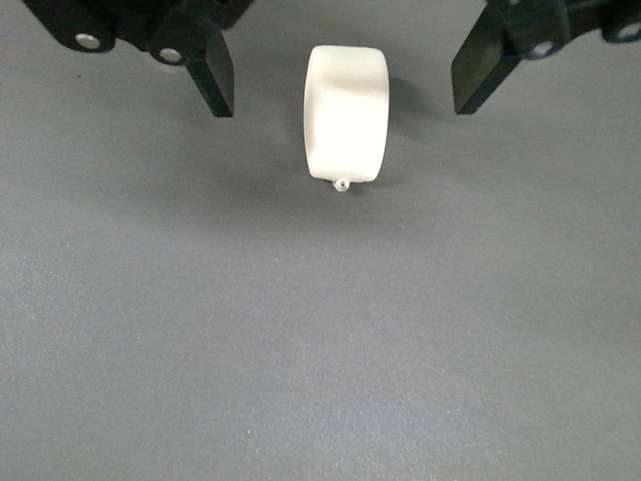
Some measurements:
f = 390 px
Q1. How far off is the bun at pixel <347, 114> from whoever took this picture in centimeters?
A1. 16.7

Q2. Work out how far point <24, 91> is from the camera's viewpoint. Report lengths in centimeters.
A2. 20.0

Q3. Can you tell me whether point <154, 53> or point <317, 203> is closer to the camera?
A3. point <154, 53>

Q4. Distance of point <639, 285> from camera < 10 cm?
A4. Nope.

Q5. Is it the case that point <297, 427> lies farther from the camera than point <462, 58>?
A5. Yep.

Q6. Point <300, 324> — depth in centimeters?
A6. 18.1

